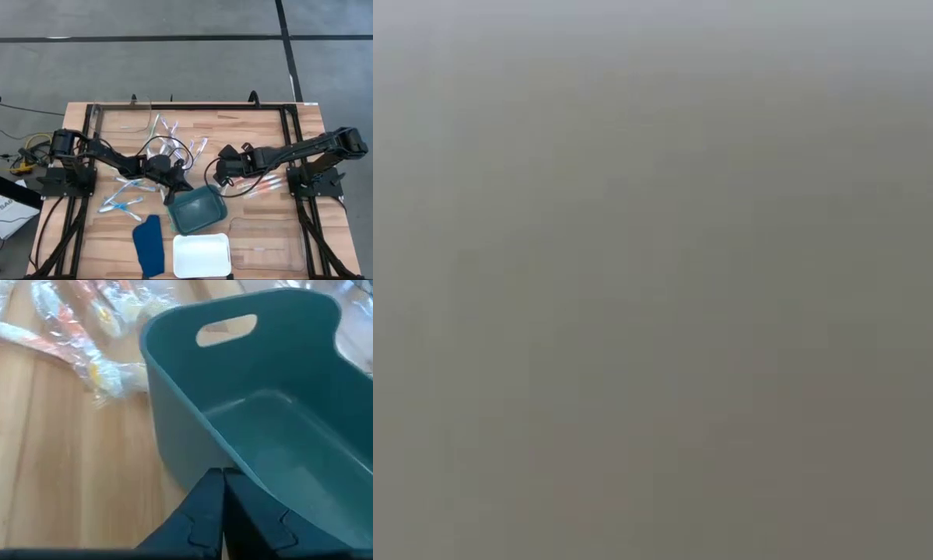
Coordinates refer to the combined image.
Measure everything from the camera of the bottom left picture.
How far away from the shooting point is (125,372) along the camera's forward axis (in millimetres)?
250

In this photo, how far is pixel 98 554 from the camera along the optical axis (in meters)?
0.034

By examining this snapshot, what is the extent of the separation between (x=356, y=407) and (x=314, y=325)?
0.059 m

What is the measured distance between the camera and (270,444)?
20.9cm

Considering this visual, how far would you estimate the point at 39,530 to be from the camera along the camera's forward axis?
0.160m

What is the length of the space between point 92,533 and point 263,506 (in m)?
0.115

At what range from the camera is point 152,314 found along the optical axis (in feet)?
1.015

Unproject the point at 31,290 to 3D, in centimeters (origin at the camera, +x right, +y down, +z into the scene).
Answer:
(-15.0, -12.5, 31.3)

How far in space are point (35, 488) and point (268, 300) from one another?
16.7 centimetres

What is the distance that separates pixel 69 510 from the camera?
0.169 metres

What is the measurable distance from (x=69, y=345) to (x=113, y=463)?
12.2 centimetres

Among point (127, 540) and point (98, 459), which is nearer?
point (127, 540)

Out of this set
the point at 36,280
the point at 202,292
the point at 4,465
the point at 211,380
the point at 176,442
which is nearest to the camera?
the point at 176,442

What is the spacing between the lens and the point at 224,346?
0.195m

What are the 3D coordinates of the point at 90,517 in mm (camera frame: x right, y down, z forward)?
(-50, 51, 168)

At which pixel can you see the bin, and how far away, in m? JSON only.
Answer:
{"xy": [313, 457], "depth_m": 0.205}

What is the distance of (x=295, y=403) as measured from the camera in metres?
0.234
